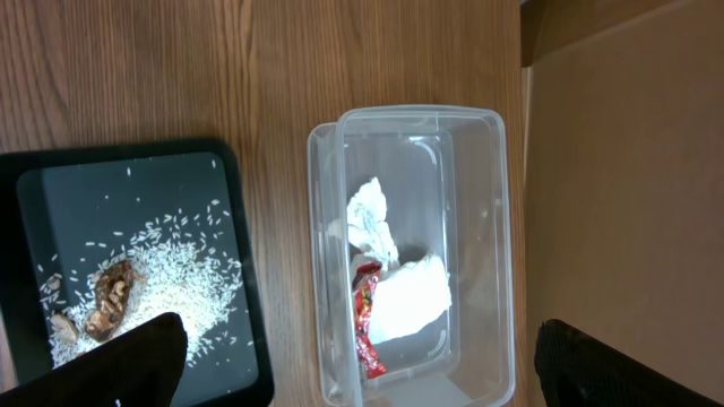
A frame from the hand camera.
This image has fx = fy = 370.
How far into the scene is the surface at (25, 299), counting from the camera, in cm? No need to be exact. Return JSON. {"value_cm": 31}
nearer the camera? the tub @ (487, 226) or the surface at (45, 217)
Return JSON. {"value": "surface at (45, 217)"}
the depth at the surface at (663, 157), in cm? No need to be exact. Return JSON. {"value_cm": 39}
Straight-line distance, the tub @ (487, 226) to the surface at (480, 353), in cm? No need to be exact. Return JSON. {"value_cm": 16}
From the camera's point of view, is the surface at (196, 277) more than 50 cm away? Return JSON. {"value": false}
